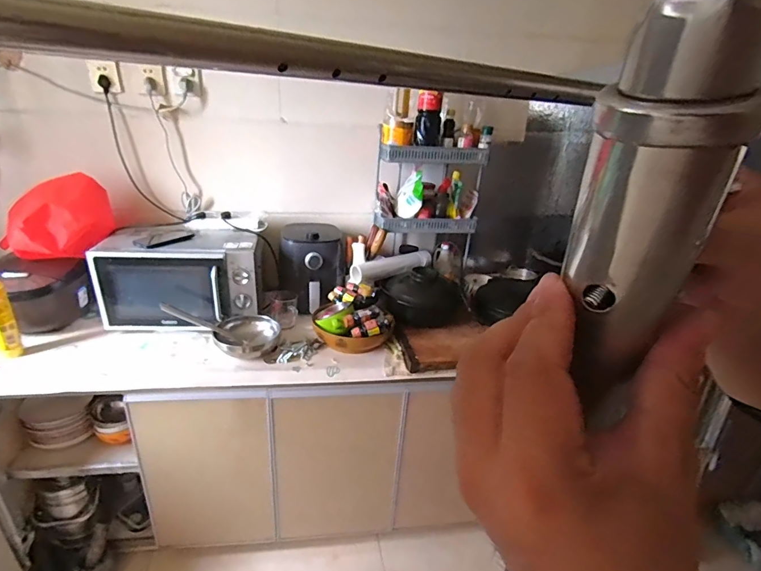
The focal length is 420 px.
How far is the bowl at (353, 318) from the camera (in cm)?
123.4
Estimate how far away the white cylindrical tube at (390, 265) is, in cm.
134.7
